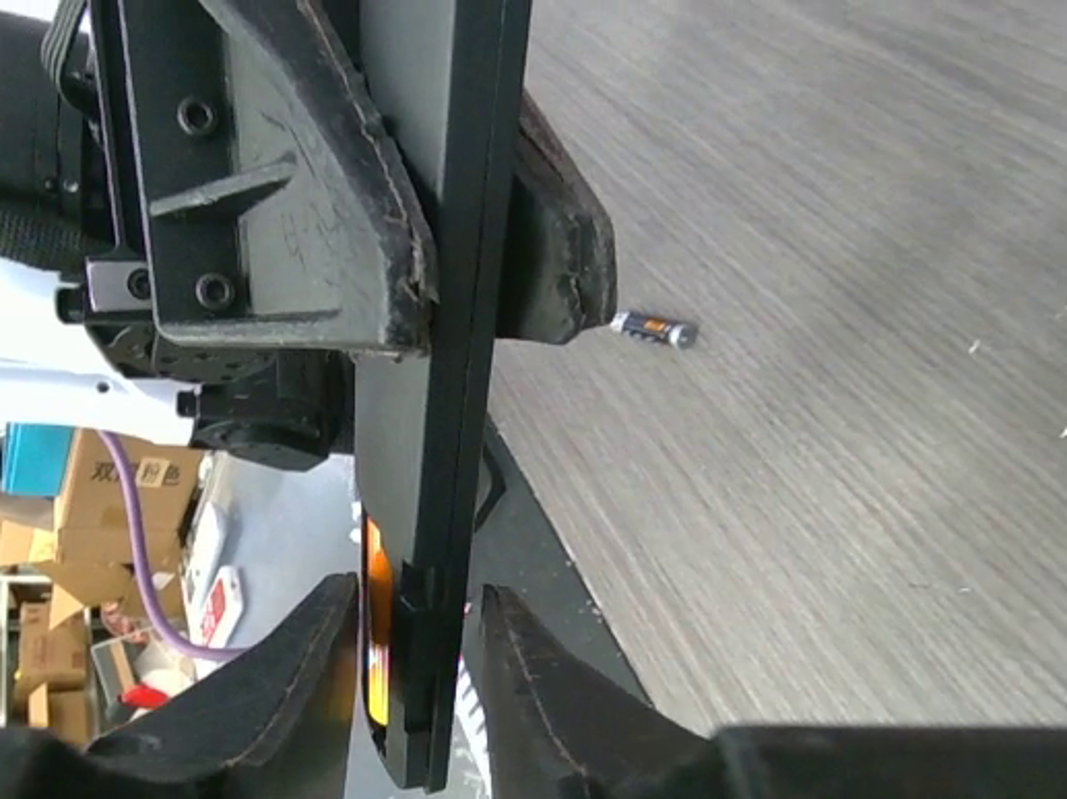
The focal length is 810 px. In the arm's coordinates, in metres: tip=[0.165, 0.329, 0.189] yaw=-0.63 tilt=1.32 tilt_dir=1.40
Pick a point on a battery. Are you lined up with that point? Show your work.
Battery: at (632, 325)
Going straight down, the gripper lands at: (936, 611)
Gap right in the picture ≈ -0.105 m
Gap up in the picture ≈ 0.120 m
Picture right, in the arm's axes = (cos(yaw), sin(yaw)) = (cos(-0.63), sin(-0.63)) = (0.808, -0.589)
Picture up, in the arm's axes = (-sin(yaw), cos(yaw)) = (0.589, 0.808)
Move = gap right * picture right + gap up * picture up = -0.105 * (0.808, -0.589) + 0.120 * (0.589, 0.808) = (-0.014, 0.159) m
New position = tip + move = (0.165, 0.329) + (-0.014, 0.159) = (0.151, 0.488) m
Length of the move = sqrt((-0.014)^2 + 0.159^2) = 0.160 m
Lined up (within 0.02 m)? 0.160 >= 0.02, so no
